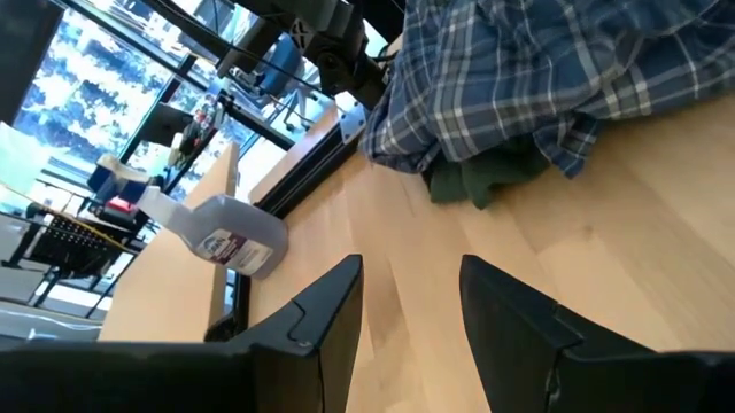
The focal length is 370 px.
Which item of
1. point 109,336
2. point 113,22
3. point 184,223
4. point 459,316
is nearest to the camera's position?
point 459,316

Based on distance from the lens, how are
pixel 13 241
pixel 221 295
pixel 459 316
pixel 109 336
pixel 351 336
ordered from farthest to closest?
pixel 13 241 > pixel 109 336 > pixel 221 295 > pixel 459 316 > pixel 351 336

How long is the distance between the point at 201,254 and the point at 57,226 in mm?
2059

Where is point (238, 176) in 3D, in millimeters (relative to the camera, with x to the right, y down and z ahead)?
(-338, -88, 948)

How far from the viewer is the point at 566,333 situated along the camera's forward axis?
0.063 metres

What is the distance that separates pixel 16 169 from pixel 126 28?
134.5 centimetres

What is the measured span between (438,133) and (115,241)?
235.9 centimetres

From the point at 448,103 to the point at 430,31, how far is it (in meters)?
0.083

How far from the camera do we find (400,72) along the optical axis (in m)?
0.343

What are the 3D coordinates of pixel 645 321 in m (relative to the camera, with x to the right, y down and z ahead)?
(0.173, 0.070, 0.230)

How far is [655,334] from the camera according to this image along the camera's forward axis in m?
0.224

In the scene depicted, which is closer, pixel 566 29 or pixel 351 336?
pixel 351 336

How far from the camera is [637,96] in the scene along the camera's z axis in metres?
0.255

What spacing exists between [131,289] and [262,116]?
57.77 inches

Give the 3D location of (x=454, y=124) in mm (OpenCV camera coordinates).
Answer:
(68, -70, 304)

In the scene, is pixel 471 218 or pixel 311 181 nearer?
pixel 471 218

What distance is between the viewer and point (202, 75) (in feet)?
10.181

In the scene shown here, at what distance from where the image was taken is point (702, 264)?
0.732 ft

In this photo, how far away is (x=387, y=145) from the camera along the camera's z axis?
0.379 meters

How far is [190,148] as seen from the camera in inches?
75.11

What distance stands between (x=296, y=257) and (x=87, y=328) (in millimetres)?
4435

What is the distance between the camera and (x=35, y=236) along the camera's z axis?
2012 mm
